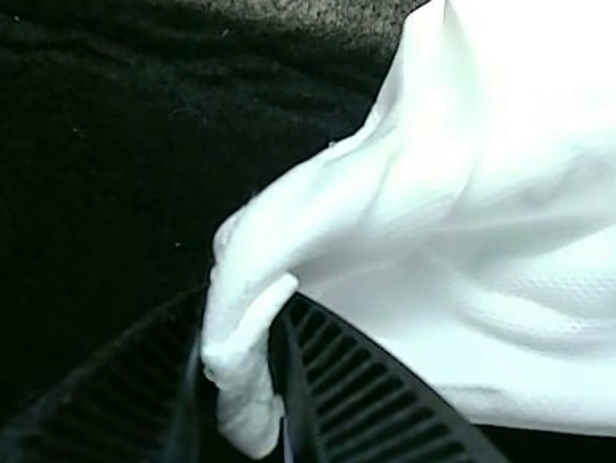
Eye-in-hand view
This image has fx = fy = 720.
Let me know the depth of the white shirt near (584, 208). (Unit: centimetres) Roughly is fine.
around 14 centimetres
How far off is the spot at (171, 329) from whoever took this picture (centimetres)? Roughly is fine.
around 12 centimetres
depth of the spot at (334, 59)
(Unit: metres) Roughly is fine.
around 0.18 metres
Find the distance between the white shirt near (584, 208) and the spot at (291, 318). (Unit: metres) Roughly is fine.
around 0.06 metres
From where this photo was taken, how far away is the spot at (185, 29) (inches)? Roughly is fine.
around 7 inches
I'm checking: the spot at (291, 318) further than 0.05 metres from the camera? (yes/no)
yes
